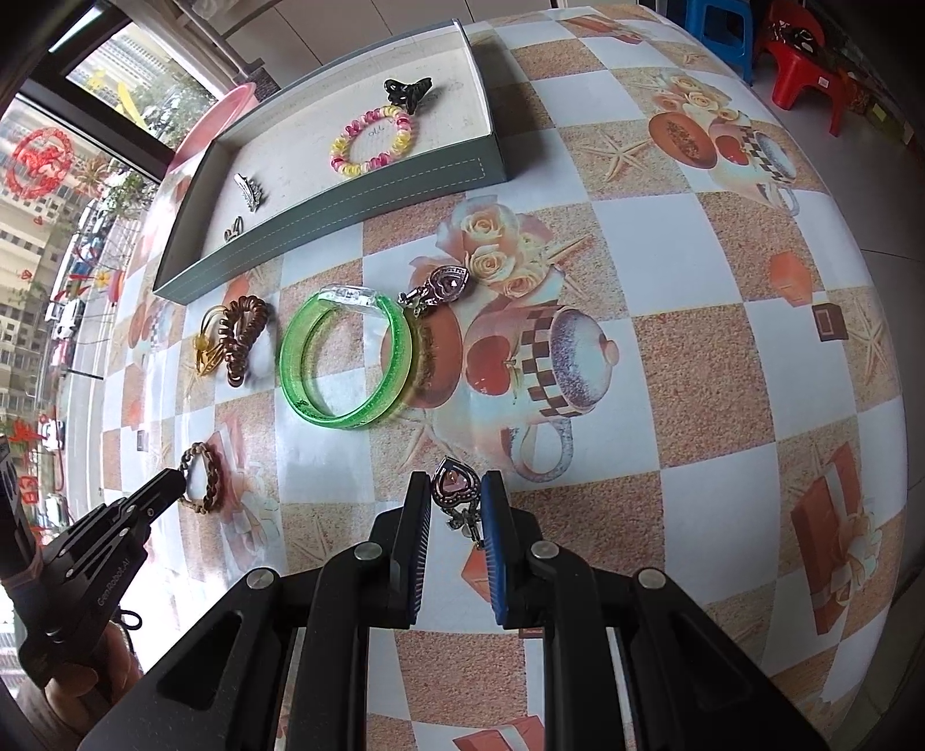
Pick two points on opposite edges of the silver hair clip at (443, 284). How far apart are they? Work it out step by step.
True size ~ 3.2 cm
Edges: (411, 308), (466, 269)
Apparent size = sqrt((466 - 411)**2 + (308 - 269)**2) = 67 px
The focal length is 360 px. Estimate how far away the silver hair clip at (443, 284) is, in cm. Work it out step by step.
Distance from the camera = focal length * true size / apparent size = 360 * 3.2 / 67 = 17.2 cm
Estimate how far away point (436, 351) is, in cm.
16.4
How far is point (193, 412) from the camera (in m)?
0.216
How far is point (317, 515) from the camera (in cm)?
16.9
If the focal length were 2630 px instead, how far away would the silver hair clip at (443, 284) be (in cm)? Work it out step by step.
Distance from the camera = focal length * true size / apparent size = 2630 * 3.2 / 67 = 125.6 cm
